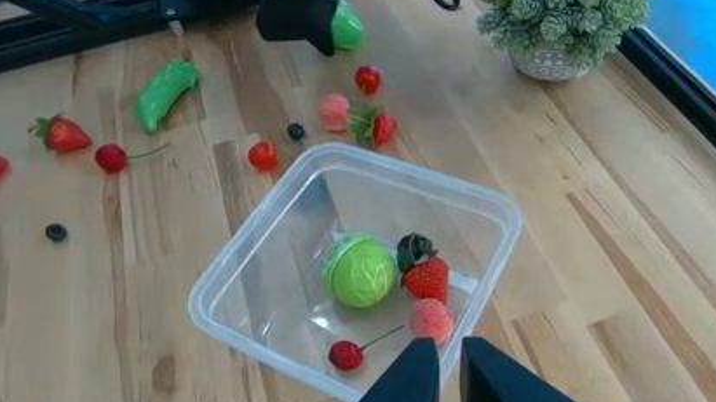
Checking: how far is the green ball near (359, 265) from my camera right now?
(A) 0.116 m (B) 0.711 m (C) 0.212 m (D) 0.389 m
D
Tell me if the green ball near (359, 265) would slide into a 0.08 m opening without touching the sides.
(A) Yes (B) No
A
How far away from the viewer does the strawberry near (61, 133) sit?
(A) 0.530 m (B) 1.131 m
A
